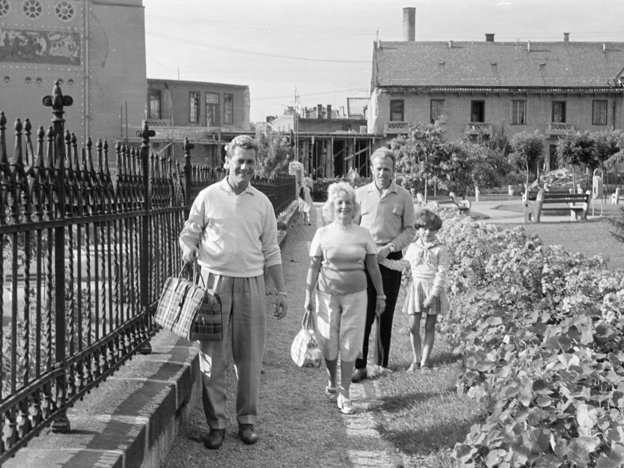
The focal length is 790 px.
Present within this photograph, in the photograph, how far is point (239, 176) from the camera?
501cm

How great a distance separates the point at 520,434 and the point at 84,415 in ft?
7.50

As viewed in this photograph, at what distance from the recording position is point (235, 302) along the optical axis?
5038mm

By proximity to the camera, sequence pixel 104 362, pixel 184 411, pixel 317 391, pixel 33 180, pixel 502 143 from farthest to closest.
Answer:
pixel 502 143 > pixel 317 391 > pixel 184 411 > pixel 104 362 > pixel 33 180

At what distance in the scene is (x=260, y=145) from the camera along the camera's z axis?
4667 cm

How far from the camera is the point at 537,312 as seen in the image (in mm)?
5597

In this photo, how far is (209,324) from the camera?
4786 mm

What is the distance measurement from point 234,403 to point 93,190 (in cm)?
245

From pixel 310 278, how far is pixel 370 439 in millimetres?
1400

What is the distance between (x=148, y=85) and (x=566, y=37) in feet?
105

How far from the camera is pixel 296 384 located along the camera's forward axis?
6858mm

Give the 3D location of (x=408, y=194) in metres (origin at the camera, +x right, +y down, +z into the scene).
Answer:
(0.85, -0.35, 6.90)

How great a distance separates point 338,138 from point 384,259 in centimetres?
4685

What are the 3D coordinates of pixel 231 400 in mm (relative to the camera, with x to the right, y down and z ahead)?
(-641, 1322, 6232)

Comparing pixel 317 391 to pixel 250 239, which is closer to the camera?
pixel 250 239

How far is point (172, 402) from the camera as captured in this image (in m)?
4.89

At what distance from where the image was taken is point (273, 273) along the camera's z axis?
537 cm

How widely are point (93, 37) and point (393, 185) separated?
38060 mm

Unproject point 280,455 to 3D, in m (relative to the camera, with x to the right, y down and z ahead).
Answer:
(-0.20, 1.43, 5.07)

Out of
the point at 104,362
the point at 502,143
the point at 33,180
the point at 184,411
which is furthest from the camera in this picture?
the point at 502,143

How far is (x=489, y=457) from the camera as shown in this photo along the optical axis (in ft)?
13.2

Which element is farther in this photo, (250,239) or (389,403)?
(389,403)
